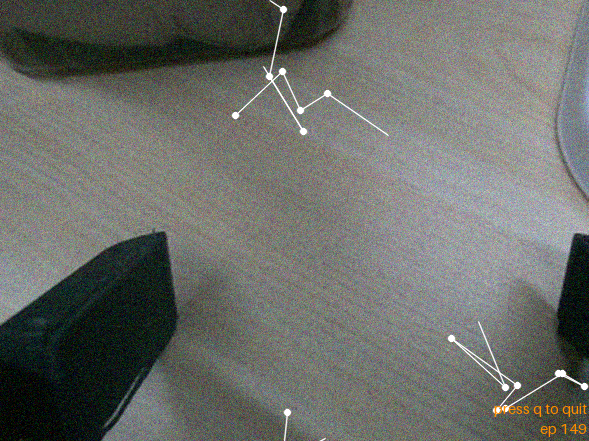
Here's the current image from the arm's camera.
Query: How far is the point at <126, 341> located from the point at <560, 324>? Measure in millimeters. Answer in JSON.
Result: {"estimate_mm": 93}
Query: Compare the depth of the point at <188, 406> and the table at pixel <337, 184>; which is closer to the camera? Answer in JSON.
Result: {"estimate": "point at <188, 406>"}
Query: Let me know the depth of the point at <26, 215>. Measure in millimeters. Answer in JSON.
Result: {"estimate_mm": 118}
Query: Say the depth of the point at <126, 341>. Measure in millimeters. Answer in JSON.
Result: {"estimate_mm": 69}
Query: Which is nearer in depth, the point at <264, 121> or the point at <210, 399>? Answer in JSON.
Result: {"estimate": "point at <210, 399>"}
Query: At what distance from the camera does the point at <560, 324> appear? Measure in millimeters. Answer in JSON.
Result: {"estimate_mm": 89}
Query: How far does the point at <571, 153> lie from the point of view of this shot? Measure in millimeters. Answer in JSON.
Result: {"estimate_mm": 112}
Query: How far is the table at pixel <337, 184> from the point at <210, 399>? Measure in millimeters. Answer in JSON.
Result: {"estimate_mm": 64}
